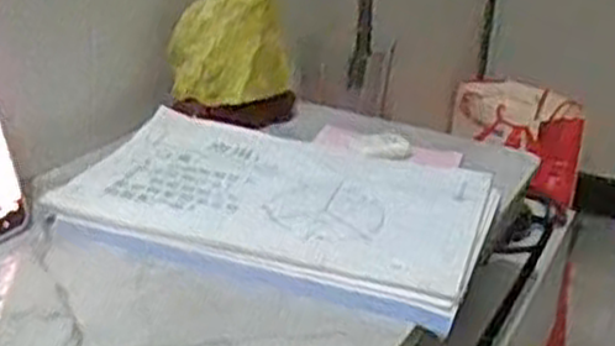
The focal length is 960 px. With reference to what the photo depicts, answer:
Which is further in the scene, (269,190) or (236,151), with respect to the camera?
(236,151)

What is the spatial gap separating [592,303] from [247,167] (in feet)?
3.992

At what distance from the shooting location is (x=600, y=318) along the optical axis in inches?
69.79

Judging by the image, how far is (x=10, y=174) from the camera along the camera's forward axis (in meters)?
0.664

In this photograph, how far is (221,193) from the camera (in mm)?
725

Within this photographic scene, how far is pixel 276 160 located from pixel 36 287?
0.264 meters

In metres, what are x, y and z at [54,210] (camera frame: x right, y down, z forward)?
(-0.181, 0.027, 0.677)

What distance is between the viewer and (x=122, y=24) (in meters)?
0.993

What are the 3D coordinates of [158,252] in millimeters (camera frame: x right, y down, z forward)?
(-101, 54, 647)

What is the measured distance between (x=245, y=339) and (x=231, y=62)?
0.365 meters

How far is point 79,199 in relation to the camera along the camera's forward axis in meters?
0.692

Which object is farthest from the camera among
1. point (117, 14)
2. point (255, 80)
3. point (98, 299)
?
point (117, 14)

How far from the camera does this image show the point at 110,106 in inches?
40.81

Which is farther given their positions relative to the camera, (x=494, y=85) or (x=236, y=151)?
(x=494, y=85)

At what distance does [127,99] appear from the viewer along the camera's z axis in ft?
3.389

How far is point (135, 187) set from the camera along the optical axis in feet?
2.362

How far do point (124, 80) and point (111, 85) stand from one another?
1.6cm

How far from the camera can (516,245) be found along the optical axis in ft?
3.805

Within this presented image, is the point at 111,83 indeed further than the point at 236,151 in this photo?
Yes

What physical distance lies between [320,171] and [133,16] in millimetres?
317

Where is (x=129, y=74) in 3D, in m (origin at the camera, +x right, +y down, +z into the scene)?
(-0.192, -0.106, 1.020)

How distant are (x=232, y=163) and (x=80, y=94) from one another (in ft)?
1.090

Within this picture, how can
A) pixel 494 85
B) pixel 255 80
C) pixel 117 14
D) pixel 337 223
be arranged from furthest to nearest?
pixel 494 85 > pixel 117 14 > pixel 255 80 > pixel 337 223
